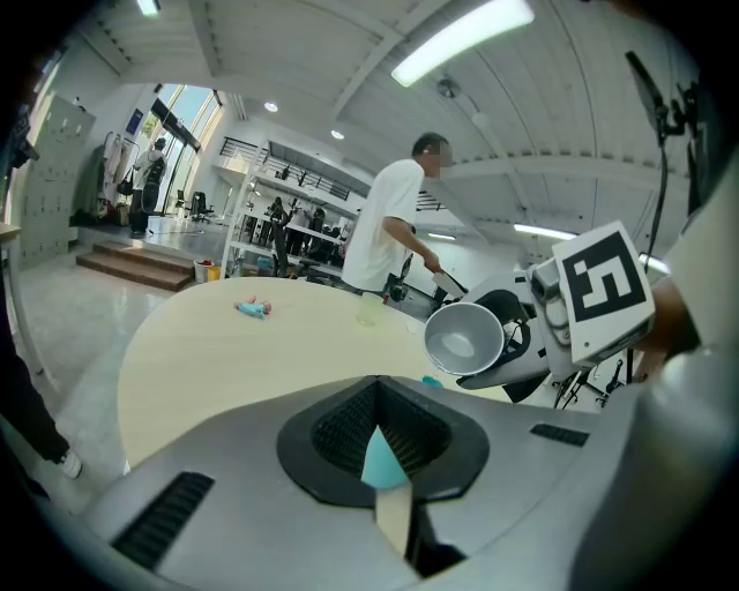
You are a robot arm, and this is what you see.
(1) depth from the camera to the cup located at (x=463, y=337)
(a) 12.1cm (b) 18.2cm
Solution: b
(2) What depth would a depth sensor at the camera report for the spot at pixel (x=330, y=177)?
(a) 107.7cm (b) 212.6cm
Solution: b
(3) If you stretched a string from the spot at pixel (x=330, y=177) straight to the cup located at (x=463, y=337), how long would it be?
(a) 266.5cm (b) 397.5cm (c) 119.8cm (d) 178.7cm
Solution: a
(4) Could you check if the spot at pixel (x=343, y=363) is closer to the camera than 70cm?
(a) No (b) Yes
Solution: b
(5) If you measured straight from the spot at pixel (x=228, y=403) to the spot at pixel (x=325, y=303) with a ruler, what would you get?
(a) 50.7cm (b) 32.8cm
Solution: a
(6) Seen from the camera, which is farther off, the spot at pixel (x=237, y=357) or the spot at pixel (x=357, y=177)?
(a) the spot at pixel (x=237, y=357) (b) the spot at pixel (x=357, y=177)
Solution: b
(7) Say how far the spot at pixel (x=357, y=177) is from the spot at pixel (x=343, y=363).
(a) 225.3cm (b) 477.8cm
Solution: a
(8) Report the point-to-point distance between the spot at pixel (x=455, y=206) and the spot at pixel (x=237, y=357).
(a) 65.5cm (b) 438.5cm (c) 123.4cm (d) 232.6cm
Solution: b
